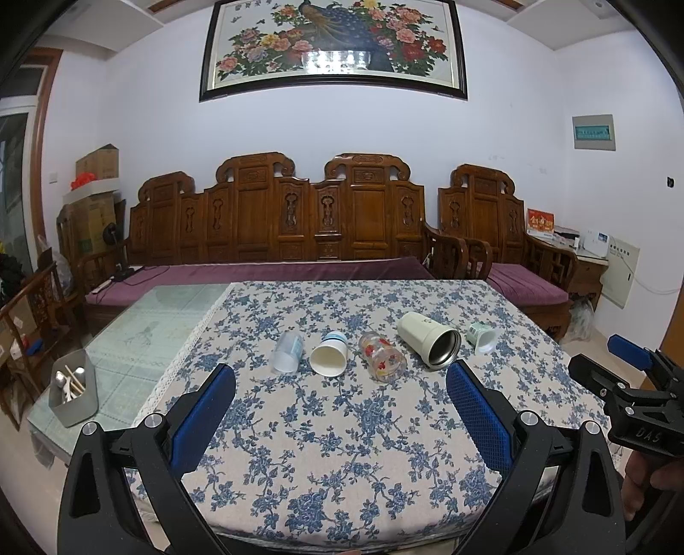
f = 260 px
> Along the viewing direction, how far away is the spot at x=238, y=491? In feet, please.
0.8 ft
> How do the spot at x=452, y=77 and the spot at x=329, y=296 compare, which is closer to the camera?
the spot at x=329, y=296
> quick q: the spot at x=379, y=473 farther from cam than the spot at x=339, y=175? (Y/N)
N
